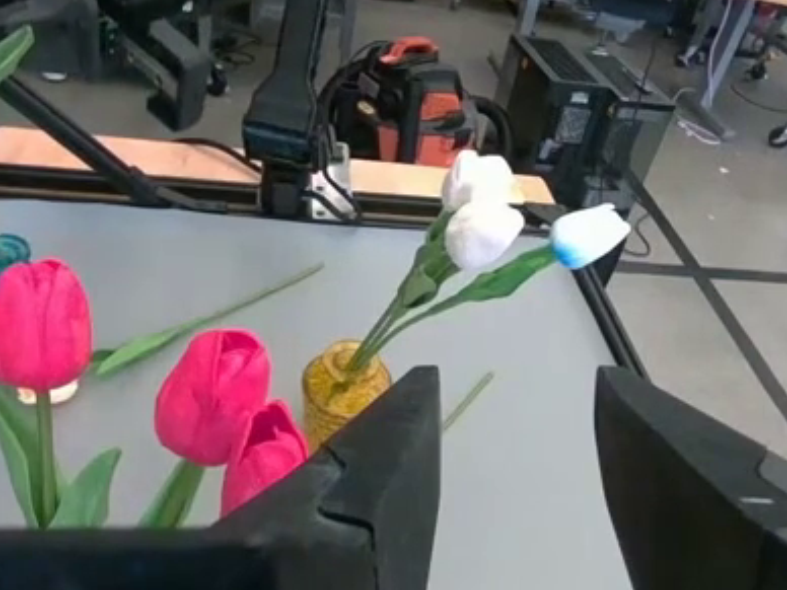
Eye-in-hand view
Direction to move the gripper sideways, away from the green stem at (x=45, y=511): right.
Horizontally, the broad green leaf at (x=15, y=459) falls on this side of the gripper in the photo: left
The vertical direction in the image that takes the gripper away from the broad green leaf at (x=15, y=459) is up.
